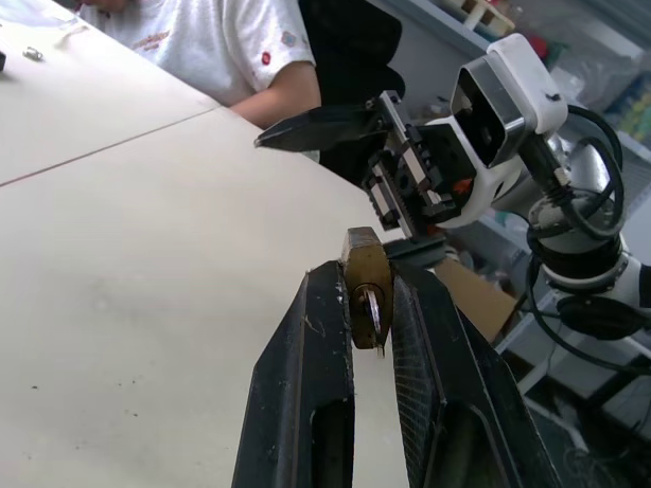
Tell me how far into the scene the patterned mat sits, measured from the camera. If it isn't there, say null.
null
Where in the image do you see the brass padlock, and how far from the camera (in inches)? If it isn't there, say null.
(366, 287), 3.7 inches
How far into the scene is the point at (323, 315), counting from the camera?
2.9 inches
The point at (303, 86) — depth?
30.3 inches
